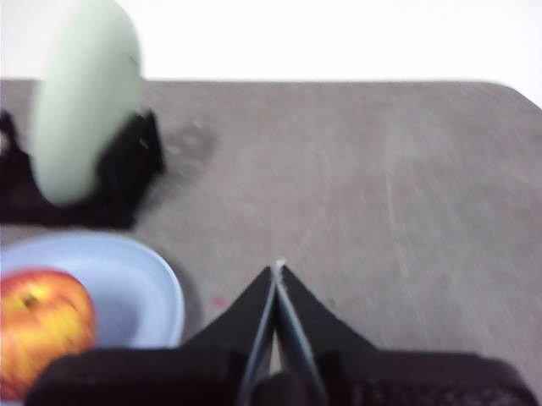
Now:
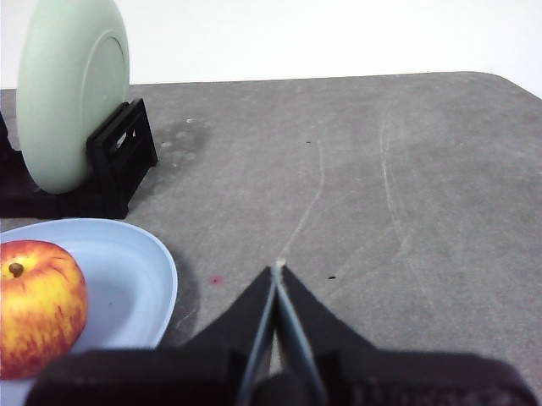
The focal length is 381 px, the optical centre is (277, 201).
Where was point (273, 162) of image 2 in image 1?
[279, 175]
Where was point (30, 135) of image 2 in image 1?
[45, 155]
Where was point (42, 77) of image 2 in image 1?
[55, 100]
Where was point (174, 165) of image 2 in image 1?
[181, 174]
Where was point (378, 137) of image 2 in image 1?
[384, 151]
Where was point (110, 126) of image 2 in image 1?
[120, 140]
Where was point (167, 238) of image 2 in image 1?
[172, 254]
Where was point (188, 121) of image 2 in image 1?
[196, 125]
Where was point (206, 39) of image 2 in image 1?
[216, 39]
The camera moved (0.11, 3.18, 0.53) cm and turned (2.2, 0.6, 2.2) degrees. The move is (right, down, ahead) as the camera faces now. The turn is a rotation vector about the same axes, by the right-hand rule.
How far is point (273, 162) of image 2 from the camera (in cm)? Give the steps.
In image 1: (279, 175)
Lens distortion: small
Without the rotation = (279, 175) rotated by (-2.2, -0.6, -2.2) degrees = (274, 190)
Shift in y = 190 - 162 = 28 px
Pixels from centre = 190 - 201 = -11 px
Depth = (focal length * move down - pixels from centre * move ahead) / shift = (381 * 3.18 - (-11) * 0.53) / 28 = (1211.58 - (-5.83)) / 28 = 1217.41 / 28 = 43.5 cm
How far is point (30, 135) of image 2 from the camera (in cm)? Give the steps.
In image 1: (45, 155)
Lens distortion: small
Without the rotation = (45, 155) rotated by (-2.2, -0.6, -2.2) degrees = (39, 179)
Shift in y = 179 - 135 = 44 px
Pixels from centre = 179 - 201 = -22 px
Depth = (focal length * move down - pixels from centre * move ahead) / shift = (381 * 3.18 - (-22) * 0.53) / 44 = (1211.58 - (-11.66)) / 44 = 1223.24 / 44 = 27.8 cm
